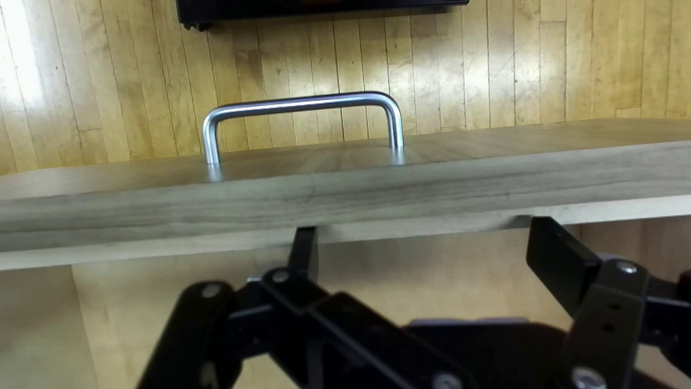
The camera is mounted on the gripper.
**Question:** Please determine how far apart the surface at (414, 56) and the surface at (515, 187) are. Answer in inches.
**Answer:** 32.2 in.

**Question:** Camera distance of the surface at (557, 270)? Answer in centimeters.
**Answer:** 13.7 cm.

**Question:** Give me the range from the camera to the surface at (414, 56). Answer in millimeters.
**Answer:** 905 mm.

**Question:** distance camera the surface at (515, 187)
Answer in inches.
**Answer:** 6.0 in.

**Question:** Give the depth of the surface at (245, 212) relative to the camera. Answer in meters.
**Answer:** 0.155 m.

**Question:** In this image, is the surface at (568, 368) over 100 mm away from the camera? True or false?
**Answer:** False.

